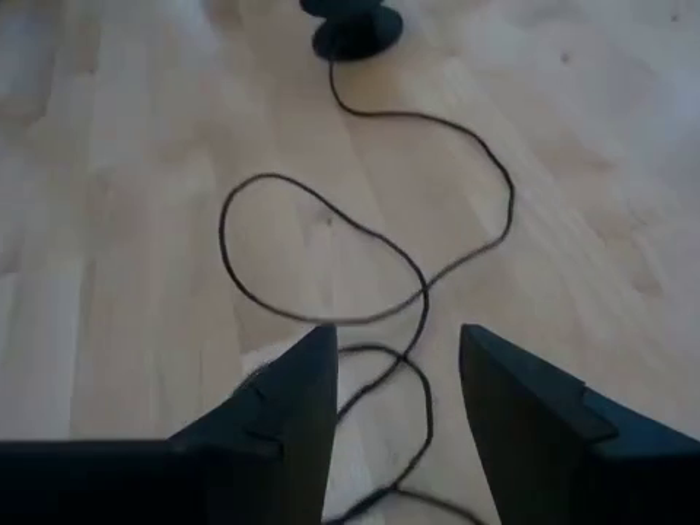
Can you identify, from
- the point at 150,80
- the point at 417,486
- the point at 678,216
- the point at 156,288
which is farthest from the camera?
the point at 150,80

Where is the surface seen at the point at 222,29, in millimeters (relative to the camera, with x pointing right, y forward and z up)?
(-104, 388, 190)

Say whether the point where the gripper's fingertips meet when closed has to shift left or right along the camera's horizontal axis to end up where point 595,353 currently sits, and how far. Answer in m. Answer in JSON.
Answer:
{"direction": "right", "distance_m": 0.083}

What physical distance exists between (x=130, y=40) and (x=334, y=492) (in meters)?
0.410

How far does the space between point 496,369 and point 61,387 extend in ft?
0.730

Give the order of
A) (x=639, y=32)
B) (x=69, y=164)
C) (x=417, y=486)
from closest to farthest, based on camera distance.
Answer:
1. (x=417, y=486)
2. (x=639, y=32)
3. (x=69, y=164)

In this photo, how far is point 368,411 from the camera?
187 millimetres

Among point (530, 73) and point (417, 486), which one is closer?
point (417, 486)

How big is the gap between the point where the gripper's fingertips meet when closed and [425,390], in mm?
87

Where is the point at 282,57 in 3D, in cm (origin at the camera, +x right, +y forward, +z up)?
(-5.0, 34.7, 15.0)

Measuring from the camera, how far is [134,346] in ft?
0.757

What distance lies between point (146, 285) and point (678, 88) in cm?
30.1

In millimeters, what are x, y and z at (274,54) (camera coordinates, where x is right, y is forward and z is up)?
(-56, 352, 154)

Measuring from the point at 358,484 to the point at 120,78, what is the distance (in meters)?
0.363

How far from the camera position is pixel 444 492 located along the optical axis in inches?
6.49

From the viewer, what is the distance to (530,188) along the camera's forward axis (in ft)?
0.760

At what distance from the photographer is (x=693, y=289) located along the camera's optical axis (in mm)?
186

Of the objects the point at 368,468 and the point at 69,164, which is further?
the point at 69,164

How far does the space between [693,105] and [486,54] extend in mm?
119

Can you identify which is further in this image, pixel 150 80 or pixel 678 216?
pixel 150 80

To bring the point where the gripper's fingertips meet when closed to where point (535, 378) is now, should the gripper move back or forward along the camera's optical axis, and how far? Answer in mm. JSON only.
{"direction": "back", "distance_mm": 32}

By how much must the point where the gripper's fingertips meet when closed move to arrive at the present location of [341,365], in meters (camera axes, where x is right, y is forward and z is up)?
(-0.015, 0.092, -0.024)

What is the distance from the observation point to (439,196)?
0.242 metres

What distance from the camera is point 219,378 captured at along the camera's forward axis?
0.211 meters

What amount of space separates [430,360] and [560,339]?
52 mm

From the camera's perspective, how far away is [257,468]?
4.7 centimetres

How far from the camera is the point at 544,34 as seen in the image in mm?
298
